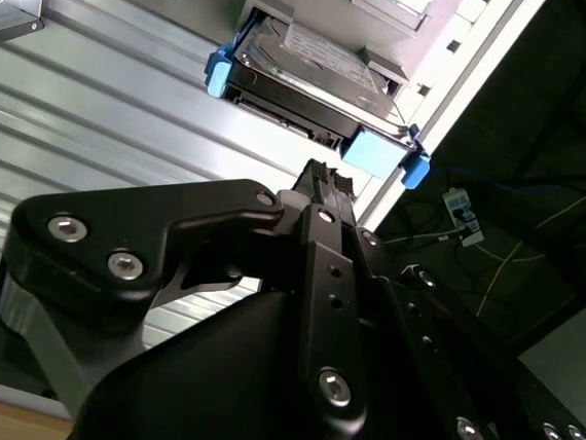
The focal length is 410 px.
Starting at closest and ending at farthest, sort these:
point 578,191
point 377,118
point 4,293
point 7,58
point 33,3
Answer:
point 4,293 < point 377,118 < point 33,3 < point 7,58 < point 578,191

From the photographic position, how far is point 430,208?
1.364 meters

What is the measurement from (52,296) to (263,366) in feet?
0.125

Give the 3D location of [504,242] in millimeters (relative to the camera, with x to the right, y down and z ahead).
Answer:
(737, 77, 1406)

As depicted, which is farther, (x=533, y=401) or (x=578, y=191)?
(x=578, y=191)

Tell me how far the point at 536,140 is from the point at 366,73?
1.170m

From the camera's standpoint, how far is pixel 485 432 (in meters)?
0.069

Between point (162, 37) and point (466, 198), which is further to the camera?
point (466, 198)

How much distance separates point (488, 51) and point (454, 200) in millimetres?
1079

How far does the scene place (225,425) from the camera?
0.195 ft

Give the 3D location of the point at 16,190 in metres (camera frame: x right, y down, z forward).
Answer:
(-0.279, -0.030, 0.410)

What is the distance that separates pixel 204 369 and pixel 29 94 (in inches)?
15.08

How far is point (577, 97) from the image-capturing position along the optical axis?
1118 millimetres

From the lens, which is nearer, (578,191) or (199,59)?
(199,59)

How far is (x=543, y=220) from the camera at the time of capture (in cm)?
135.1

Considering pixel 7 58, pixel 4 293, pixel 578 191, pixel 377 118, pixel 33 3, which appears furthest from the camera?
pixel 578 191

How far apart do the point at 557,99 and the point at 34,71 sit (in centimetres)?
126.7

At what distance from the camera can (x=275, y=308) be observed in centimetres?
8.5

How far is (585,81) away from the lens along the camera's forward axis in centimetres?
109.5

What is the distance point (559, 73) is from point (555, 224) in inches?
20.32

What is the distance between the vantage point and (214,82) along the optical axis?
0.178m

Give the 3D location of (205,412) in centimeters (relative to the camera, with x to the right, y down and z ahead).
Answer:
(-1.3, 2.8, 5.9)

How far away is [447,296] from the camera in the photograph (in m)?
0.114
